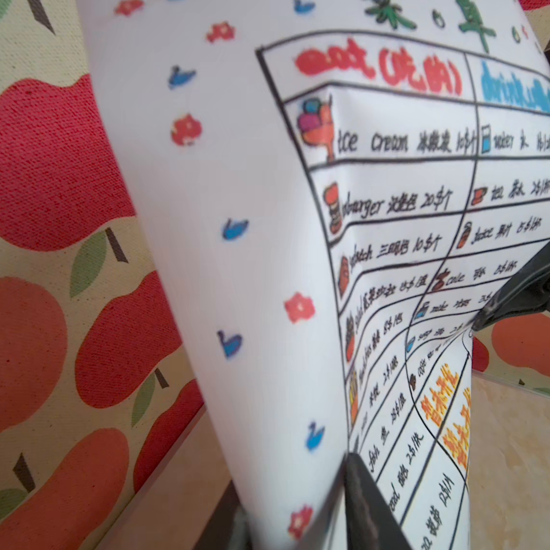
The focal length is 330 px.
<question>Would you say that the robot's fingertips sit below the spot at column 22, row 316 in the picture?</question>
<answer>yes</answer>
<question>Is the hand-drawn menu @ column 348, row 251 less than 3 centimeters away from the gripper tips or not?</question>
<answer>no</answer>
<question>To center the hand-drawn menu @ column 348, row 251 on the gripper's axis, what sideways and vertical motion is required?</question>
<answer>1.1 centimeters right; 5.9 centimeters up</answer>
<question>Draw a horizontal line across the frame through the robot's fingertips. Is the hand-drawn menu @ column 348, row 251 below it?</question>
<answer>no</answer>
